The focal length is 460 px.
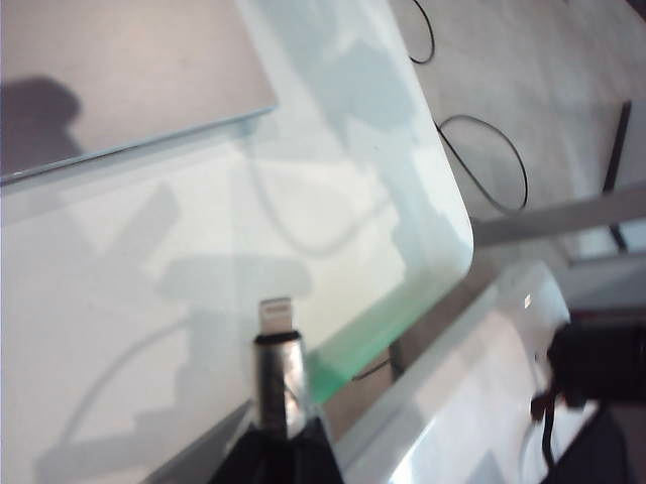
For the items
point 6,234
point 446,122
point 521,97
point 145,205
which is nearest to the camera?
point 6,234

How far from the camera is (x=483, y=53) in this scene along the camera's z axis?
2017 mm

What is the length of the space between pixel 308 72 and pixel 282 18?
0.137 ft

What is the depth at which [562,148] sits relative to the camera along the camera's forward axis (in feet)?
7.871

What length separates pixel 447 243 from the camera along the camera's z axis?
0.433m

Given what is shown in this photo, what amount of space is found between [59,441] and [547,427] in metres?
0.337

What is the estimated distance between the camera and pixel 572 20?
284.9 centimetres

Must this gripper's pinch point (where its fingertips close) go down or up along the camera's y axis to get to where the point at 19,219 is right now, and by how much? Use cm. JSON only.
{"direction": "up", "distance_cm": 4.9}

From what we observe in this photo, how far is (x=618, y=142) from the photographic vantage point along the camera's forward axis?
2.751m

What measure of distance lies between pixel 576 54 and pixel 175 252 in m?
3.209

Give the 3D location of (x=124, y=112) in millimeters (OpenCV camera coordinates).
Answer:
(-105, -67, 234)

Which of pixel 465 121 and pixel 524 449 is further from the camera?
pixel 465 121

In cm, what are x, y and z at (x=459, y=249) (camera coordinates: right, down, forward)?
(12.4, 0.6, 44.3)

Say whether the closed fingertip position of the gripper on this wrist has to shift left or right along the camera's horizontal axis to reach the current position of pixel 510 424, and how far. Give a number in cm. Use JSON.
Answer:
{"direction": "right", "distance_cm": 14.7}

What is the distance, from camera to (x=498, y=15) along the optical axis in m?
2.173

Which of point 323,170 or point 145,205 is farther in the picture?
point 323,170

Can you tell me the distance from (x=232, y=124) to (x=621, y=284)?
1.750 m

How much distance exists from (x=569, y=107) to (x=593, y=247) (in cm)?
87.1

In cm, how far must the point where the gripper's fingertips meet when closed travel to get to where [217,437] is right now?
18.6

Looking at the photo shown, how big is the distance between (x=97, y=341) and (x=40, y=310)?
29 mm

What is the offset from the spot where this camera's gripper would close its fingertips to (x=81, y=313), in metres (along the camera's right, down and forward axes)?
(-0.112, -0.004, 0.128)

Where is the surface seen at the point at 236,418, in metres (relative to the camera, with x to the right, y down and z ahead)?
(-0.055, 0.102, 0.267)

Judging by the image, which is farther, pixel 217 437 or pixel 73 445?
pixel 217 437

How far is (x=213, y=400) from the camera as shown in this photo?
260 millimetres

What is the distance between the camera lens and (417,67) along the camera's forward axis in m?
1.665

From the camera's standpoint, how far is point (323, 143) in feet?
1.146

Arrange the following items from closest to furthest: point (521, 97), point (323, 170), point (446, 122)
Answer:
point (323, 170) < point (446, 122) < point (521, 97)
